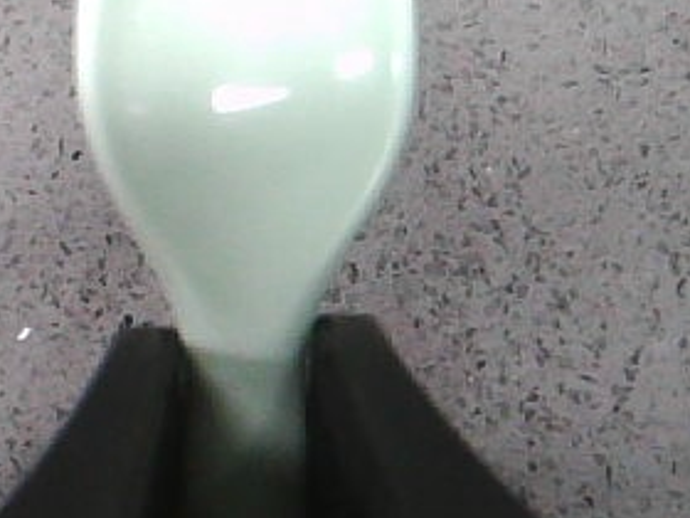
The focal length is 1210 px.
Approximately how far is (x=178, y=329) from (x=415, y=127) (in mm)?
167

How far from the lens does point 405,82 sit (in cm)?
11.5

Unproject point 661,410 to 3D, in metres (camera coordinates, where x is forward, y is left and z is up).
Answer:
(0.266, -0.065, -0.030)

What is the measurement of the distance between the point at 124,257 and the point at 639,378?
111 millimetres

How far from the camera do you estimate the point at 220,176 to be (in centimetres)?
11.5

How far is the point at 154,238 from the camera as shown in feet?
0.378

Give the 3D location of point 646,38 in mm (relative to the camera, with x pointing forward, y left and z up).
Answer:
(281, -68, 50)

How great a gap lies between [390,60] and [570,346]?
0.164m

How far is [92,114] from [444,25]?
0.577 feet

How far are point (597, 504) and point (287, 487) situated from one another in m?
0.161

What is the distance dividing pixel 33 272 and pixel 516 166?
10.8 centimetres

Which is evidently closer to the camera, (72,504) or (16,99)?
(72,504)

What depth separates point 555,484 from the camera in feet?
0.858

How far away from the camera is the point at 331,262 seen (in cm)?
11.6

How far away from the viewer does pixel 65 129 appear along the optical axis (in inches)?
10.63

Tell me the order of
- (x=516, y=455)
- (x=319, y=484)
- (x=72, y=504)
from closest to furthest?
(x=72, y=504)
(x=319, y=484)
(x=516, y=455)

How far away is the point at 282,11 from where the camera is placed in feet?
0.372

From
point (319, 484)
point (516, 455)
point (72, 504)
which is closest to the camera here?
point (72, 504)

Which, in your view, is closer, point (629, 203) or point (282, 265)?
point (282, 265)

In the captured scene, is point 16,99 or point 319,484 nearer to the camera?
point 319,484

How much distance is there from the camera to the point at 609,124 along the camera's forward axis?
277 millimetres

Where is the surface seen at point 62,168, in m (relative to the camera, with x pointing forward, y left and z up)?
(0.268, 0.063, 0.020)

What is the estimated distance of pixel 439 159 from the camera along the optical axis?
10.77 inches
